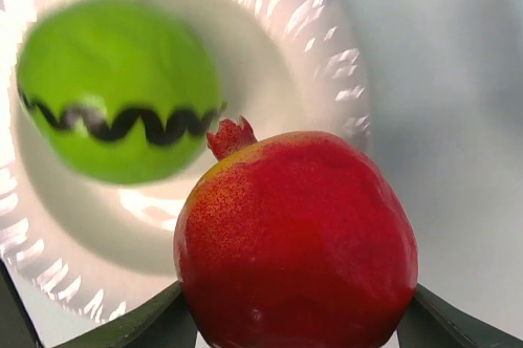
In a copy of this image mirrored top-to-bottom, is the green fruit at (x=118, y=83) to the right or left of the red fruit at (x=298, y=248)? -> Left.
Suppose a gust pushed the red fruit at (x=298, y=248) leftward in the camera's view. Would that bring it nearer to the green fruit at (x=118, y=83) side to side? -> Yes.
